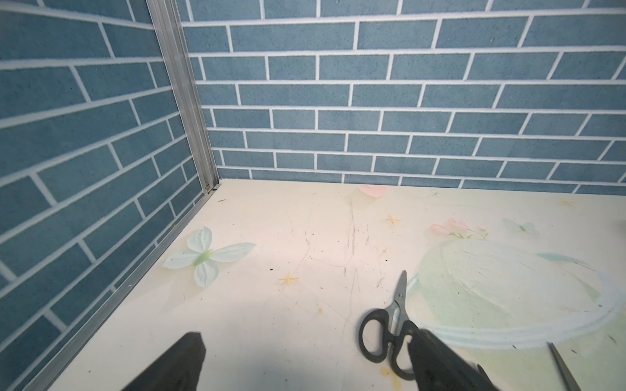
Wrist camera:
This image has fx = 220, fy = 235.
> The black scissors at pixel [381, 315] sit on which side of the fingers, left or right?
For the black scissors at pixel [381, 315], it's right.
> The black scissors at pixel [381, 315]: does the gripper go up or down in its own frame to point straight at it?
The gripper should go down.
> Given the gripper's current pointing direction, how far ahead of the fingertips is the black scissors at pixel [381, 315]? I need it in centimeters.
The black scissors at pixel [381, 315]: 9.2 centimeters.
